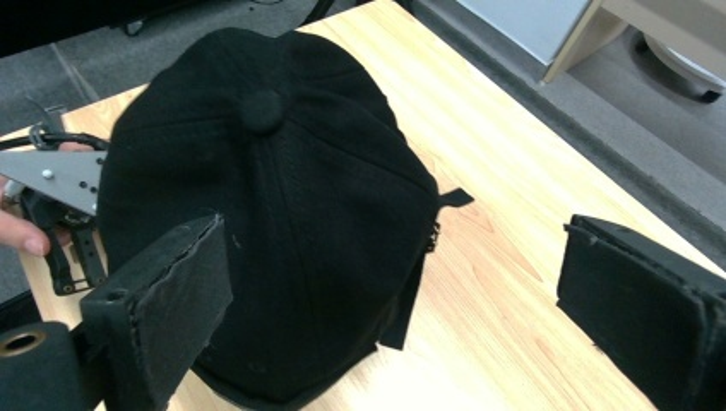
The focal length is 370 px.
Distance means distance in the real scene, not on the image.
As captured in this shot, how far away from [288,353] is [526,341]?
11.43 inches

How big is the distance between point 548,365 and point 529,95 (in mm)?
1313

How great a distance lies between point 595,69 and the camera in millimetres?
1550

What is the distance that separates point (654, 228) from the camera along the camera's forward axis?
1.446 ft

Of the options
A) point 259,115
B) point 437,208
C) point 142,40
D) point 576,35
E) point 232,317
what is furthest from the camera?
point 142,40

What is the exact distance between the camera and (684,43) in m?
1.094

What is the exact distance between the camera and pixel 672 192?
125.1 cm

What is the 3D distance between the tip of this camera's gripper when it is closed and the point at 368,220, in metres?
0.047

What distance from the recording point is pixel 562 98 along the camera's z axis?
1.437m

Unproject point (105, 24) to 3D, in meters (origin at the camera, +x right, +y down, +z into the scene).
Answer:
(-0.878, -0.616, 1.261)

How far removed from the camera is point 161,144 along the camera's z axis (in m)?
0.149

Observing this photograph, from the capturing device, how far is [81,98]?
1225 millimetres

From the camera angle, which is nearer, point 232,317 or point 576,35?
point 232,317

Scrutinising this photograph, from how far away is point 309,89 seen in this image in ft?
0.470

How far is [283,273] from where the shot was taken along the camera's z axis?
0.449ft

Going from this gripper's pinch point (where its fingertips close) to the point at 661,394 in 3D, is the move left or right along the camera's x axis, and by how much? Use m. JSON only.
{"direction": "right", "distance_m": 0.044}

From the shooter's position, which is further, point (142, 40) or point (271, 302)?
point (142, 40)

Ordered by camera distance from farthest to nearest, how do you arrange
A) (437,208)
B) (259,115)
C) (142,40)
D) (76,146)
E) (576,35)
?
(142,40) → (576,35) → (76,146) → (437,208) → (259,115)

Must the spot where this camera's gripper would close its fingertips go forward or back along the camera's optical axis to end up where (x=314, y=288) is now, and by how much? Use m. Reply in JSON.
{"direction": "forward", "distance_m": 0.030}

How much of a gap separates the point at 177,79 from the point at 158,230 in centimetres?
6.7

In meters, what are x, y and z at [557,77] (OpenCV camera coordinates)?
(0.789, -0.515, 1.496)

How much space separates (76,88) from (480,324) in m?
1.484

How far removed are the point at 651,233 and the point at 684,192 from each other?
1.114 meters

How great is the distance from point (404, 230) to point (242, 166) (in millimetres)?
76

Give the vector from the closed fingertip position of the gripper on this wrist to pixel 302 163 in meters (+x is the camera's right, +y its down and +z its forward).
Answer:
(-0.031, -0.022, 0.024)

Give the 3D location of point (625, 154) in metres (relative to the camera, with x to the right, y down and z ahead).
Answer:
(0.940, -0.179, 1.317)

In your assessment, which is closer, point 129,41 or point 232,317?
point 232,317
